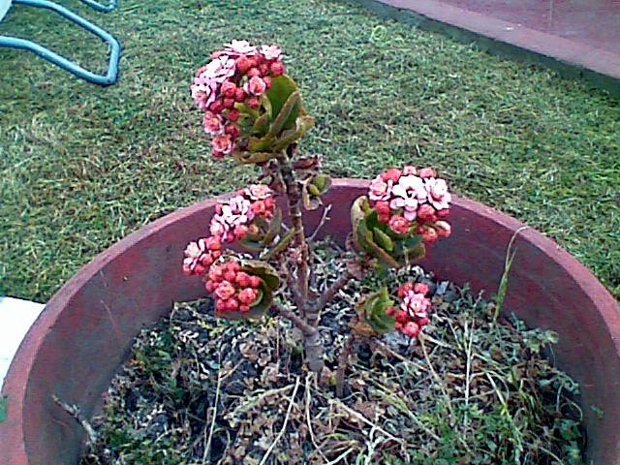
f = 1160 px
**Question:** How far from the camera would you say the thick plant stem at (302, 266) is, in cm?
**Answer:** 86.2 centimetres

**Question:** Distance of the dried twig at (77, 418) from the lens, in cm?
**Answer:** 87.9 centimetres

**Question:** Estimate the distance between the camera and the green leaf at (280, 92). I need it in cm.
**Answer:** 75.6 centimetres

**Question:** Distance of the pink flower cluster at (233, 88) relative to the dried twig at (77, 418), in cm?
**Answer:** 30.5 centimetres

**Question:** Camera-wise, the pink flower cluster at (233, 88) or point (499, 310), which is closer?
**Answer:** the pink flower cluster at (233, 88)

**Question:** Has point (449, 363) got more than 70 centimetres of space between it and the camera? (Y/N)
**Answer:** Y

